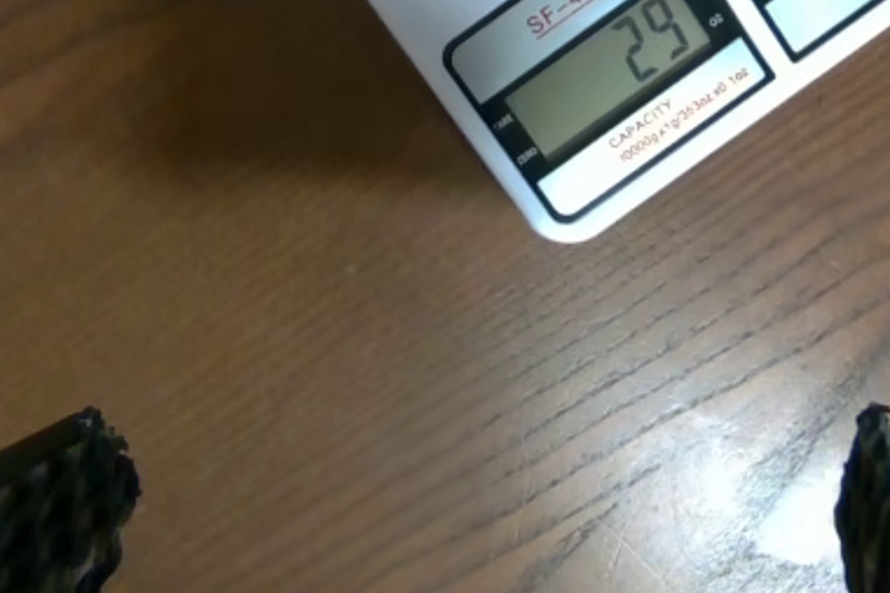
Query: is the display at [654, 36] more than 5 cm across
Result: no
Query: Does the display at [654, 36] have to shift right or left so it's in the horizontal middle of the photo?
Result: left
